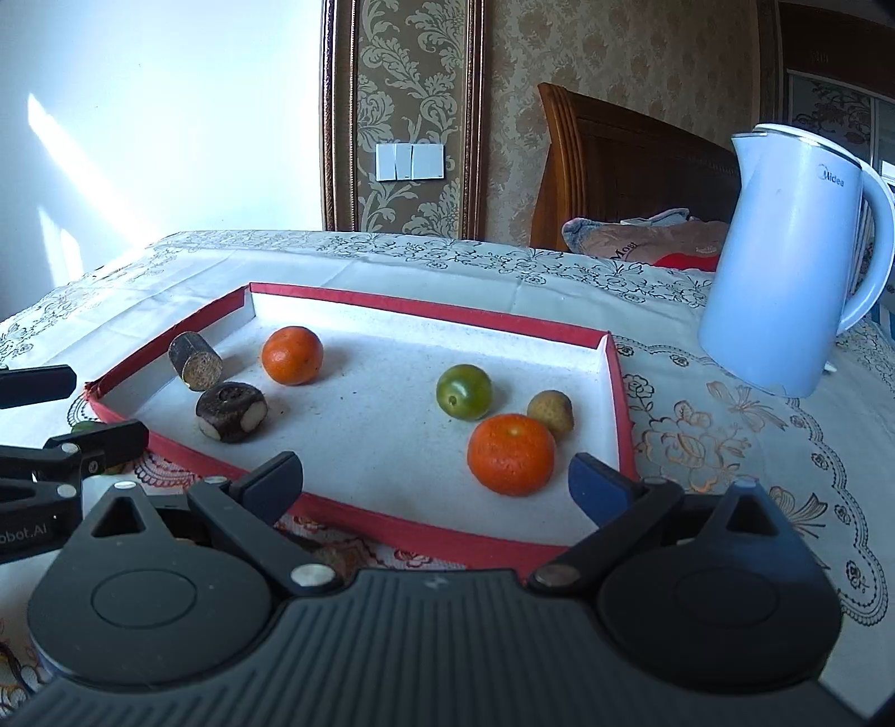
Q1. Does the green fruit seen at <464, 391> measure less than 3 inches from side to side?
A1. Yes

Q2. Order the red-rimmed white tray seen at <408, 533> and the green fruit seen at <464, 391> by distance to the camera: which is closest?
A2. The red-rimmed white tray

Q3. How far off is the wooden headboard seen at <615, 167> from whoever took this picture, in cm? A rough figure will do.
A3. 114 centimeters

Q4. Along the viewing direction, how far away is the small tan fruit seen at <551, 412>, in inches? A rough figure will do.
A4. 9 inches

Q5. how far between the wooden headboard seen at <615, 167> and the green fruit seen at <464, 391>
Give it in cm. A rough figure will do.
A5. 123 centimeters

